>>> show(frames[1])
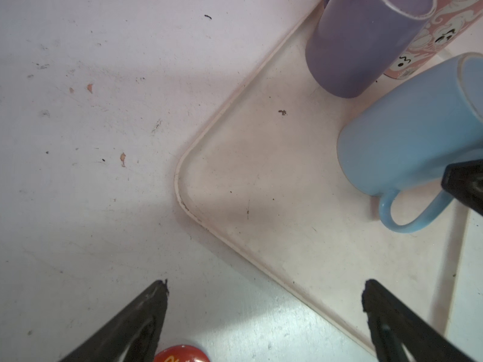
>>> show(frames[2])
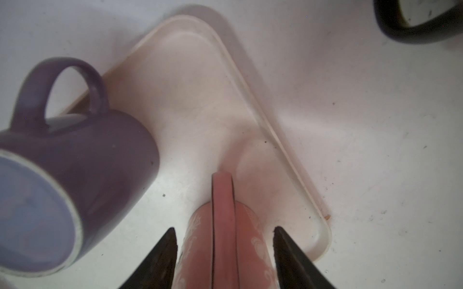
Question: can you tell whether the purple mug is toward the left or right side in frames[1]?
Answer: Right

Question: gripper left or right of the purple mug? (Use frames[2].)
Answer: Right

